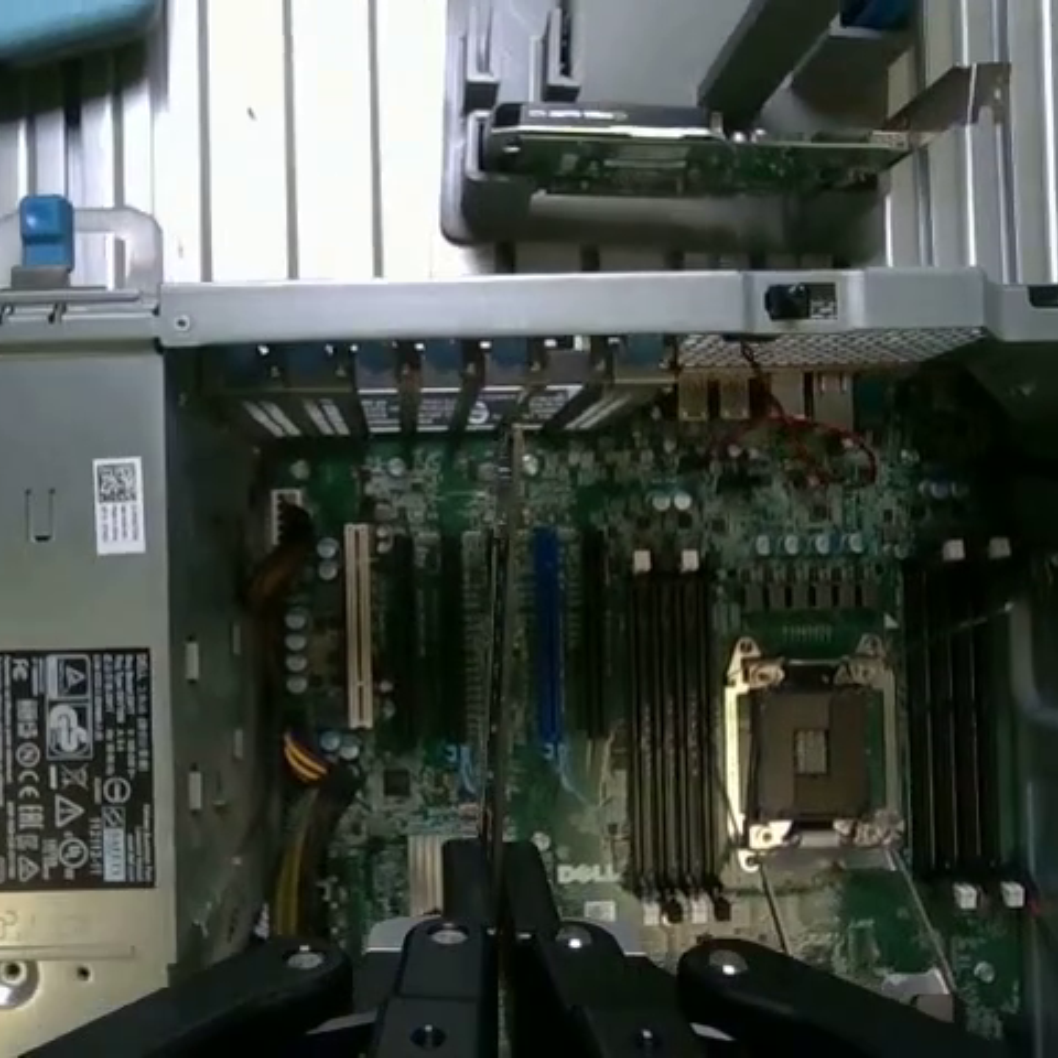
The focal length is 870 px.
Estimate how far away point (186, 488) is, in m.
0.253
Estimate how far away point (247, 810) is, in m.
0.330
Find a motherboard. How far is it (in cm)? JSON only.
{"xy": [759, 732], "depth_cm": 38.0}
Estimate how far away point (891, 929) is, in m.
0.381
